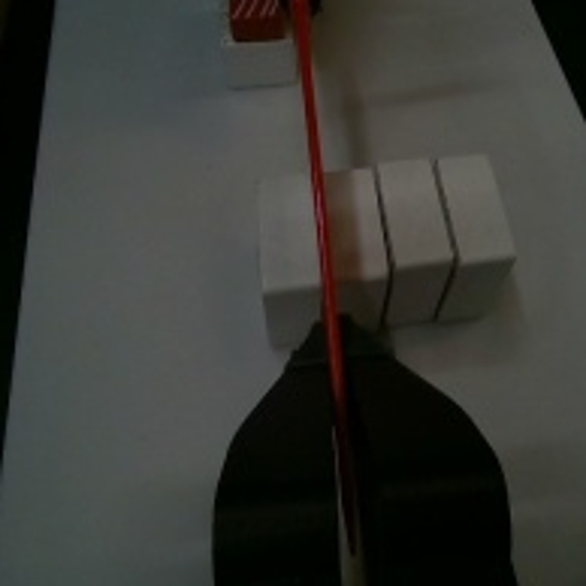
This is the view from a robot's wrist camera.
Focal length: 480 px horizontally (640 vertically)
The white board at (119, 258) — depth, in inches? Approx. 8.2 in
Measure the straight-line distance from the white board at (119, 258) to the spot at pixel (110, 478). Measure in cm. Approx. 7.0 cm
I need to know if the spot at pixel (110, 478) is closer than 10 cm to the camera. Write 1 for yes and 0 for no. 0
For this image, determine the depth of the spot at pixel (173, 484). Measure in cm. Approx. 17.5 cm
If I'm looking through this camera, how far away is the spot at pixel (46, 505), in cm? Approx. 17.5 cm
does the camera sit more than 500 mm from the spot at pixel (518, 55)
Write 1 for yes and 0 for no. 0
